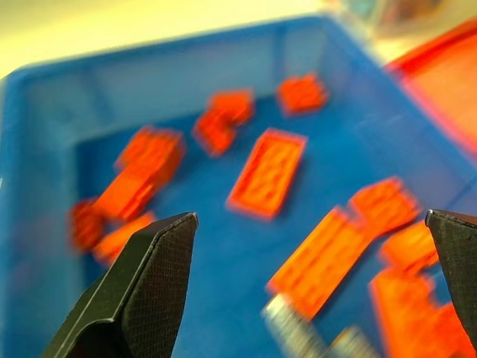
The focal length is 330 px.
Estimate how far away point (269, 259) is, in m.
0.199
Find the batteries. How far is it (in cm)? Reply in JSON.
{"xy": [302, 343], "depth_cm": 16.5}
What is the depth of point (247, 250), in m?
0.203
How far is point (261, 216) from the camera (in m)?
0.216
